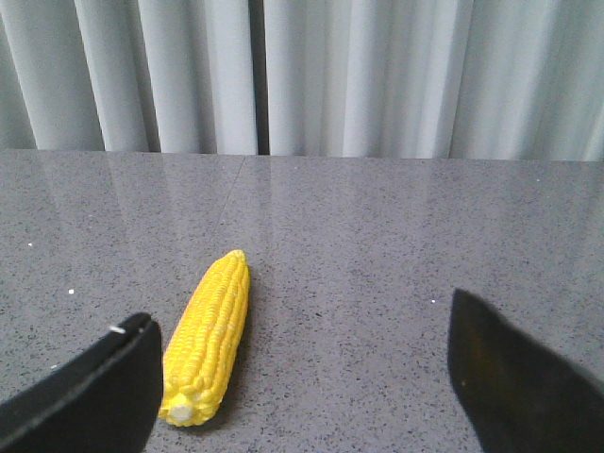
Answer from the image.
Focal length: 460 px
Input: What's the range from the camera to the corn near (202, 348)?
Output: 0.310 m.
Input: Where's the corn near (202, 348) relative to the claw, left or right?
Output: Left.
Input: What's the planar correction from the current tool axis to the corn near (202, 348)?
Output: Left 0.068 m and down 0.121 m.
